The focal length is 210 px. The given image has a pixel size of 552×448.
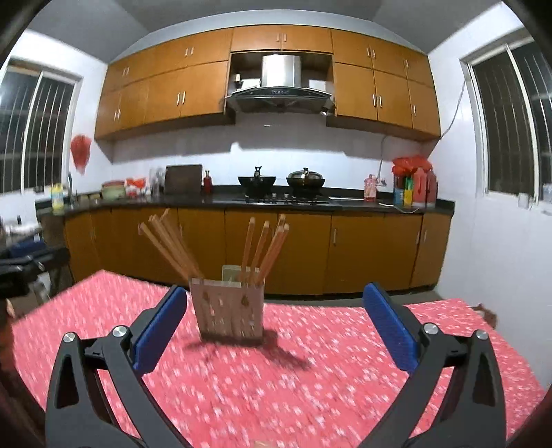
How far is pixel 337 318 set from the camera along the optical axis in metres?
0.46

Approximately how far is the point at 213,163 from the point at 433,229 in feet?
6.87

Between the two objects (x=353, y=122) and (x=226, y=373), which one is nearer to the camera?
(x=226, y=373)

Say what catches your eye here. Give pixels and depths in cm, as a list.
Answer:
- pale slotted utensil holder [229, 308]: 34.2 cm
- red flowered tablecloth [311, 372]: 29.4 cm

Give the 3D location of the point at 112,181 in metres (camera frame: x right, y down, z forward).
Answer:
(-1.747, -0.455, 1.759)

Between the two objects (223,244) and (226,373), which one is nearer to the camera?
(226,373)

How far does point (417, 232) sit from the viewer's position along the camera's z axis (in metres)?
1.44

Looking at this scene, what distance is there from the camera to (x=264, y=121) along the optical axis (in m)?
1.86

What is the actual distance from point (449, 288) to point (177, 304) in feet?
6.84

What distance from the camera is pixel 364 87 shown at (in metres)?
1.42

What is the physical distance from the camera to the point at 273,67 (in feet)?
4.82

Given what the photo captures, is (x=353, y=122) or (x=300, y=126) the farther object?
(x=300, y=126)

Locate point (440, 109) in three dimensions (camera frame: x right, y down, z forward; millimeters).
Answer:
(1597, -1116, 1372)

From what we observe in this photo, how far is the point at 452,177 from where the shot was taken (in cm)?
138.4

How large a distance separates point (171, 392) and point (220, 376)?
3.54 inches

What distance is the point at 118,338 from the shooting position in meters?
0.06

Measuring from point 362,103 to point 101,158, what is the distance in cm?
279.2

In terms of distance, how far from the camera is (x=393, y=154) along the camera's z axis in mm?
1863
